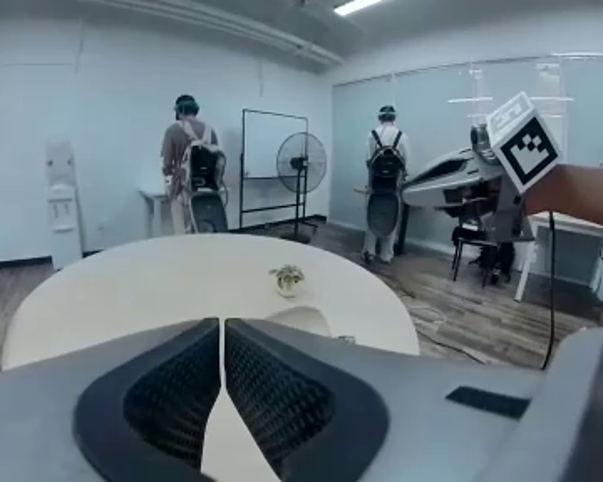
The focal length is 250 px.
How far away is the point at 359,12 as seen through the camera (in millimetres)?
3098

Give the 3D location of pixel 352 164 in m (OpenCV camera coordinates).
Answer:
(0.854, -1.194, 4.094)

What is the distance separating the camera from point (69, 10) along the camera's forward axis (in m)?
1.16

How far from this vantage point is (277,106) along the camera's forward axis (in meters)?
3.50

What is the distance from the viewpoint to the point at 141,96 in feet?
6.78

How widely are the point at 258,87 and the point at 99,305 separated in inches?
140.82

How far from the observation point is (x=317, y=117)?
4.20 metres

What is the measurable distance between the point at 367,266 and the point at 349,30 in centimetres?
362.2

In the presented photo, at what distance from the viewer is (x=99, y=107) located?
1.77 meters

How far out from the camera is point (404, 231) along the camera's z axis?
3.21 metres

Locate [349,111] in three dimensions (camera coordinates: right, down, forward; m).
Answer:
(0.858, -2.029, 3.873)

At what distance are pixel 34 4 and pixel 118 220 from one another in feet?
8.54

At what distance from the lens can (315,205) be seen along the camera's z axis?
14.634 feet

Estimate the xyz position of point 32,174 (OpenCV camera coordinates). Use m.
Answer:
(-2.506, -0.554, 1.460)

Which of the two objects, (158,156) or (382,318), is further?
(158,156)

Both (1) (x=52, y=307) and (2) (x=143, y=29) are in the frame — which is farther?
(2) (x=143, y=29)

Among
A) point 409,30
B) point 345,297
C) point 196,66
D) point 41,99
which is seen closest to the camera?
point 345,297

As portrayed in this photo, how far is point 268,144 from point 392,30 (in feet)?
8.22

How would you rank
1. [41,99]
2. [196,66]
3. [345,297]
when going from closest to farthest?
[345,297] < [41,99] < [196,66]

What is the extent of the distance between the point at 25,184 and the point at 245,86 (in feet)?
9.80

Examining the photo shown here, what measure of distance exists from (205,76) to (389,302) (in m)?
3.18

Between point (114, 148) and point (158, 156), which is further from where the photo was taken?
point (158, 156)

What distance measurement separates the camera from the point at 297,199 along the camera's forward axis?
136.82 inches
